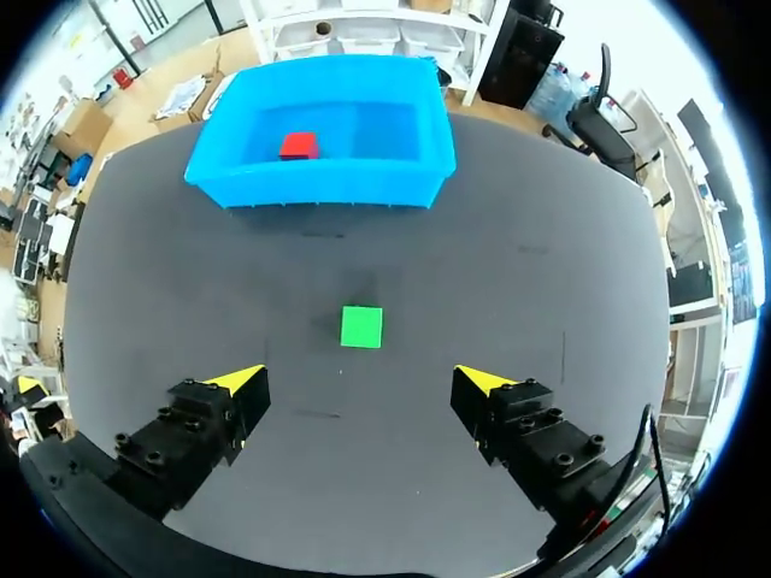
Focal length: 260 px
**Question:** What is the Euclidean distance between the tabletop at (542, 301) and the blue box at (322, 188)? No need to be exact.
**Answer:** 0.23 m

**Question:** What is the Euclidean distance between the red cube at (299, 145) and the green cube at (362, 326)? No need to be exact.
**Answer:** 0.17 m

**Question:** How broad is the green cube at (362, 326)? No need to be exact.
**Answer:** 0.03 m

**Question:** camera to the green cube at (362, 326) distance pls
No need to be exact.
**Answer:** 0.18 m

